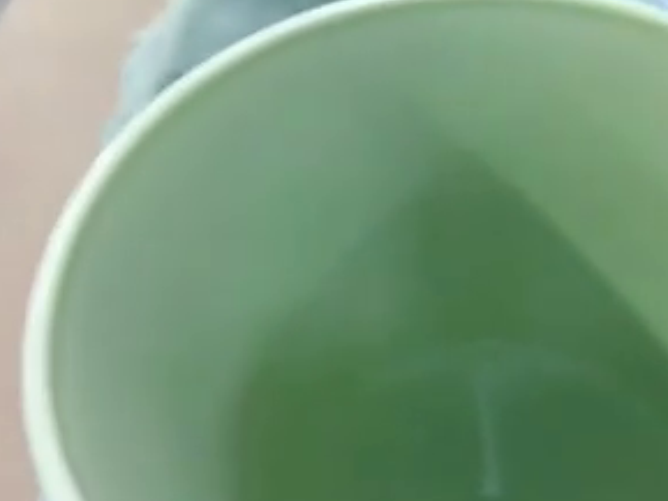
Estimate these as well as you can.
The camera sees the surface at x=26, y=26 at a depth of 0.46 meters.
From the lens, the surface at x=8, y=109 is about 0.41 meters away.
In this photo, of the surface at x=28, y=292 and the surface at x=68, y=77, the more distant one is the surface at x=68, y=77.
The surface at x=225, y=77 sits 0.11 meters from the camera.
By my estimate, the surface at x=26, y=264 is 0.33 meters from the camera.
